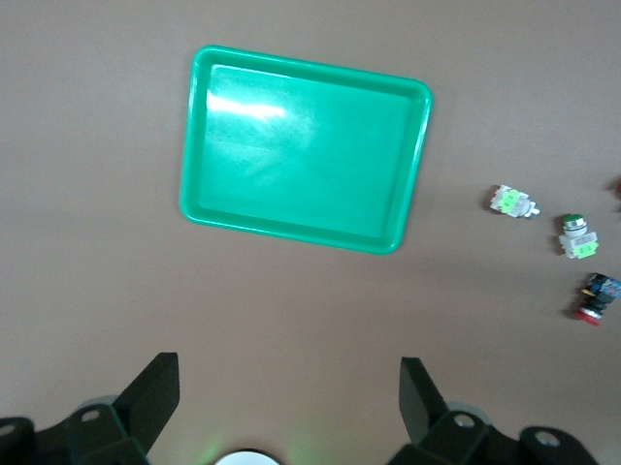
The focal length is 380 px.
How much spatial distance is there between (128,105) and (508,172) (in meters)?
0.58

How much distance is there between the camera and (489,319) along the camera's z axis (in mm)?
622

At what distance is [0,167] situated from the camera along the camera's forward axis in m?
0.58

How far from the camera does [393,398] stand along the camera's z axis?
0.66 metres

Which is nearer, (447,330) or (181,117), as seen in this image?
(181,117)

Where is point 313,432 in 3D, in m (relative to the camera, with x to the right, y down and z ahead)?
(0.000, 0.358, 0.683)

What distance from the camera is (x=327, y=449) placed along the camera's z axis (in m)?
0.69

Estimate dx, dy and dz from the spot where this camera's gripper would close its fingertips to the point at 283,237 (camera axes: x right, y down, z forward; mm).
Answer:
(-37, -60, 434)

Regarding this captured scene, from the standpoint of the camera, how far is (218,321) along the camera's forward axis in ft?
2.09

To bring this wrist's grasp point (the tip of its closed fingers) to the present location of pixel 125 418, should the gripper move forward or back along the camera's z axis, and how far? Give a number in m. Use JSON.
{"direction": "back", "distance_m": 0.051}

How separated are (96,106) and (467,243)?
604 mm

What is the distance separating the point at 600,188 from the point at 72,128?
807 millimetres

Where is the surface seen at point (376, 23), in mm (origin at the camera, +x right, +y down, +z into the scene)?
(88, -297, 521)

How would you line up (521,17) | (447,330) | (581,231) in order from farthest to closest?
(447,330), (581,231), (521,17)

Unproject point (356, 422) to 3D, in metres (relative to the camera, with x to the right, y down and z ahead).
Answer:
(0.078, 0.337, 0.676)

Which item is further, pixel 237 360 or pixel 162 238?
pixel 237 360

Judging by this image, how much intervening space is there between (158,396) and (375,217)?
1.590 feet

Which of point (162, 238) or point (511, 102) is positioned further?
point (162, 238)

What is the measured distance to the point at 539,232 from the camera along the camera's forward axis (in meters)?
0.59

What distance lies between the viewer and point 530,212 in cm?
55.4

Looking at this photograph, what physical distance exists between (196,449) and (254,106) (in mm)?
624

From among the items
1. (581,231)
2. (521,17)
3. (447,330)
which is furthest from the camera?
(447,330)

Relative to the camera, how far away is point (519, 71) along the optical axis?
530 mm

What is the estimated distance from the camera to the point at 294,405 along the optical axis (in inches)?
26.41

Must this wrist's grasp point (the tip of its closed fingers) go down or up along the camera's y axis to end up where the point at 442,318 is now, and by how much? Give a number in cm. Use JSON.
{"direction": "down", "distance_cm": 7.4}

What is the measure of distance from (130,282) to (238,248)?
19.4 centimetres

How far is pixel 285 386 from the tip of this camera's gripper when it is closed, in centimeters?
53.9
